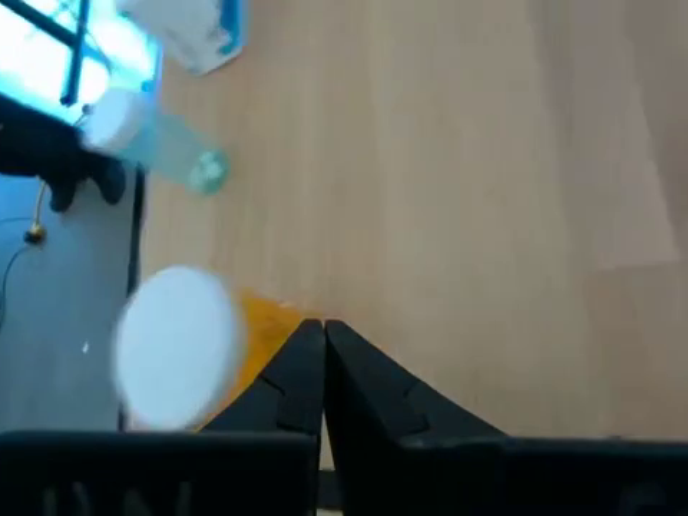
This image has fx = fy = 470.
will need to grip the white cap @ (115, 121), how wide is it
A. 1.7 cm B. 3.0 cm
B
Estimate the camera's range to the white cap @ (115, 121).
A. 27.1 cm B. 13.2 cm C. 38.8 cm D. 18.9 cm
D
